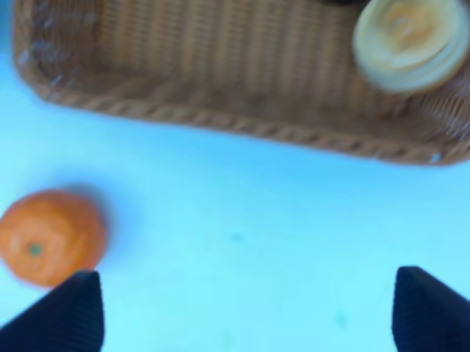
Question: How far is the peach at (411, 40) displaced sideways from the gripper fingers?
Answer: right: 109 mm

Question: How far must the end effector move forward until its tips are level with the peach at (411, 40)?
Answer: 197 mm

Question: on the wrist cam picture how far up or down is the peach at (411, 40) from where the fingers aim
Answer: up: 47 mm

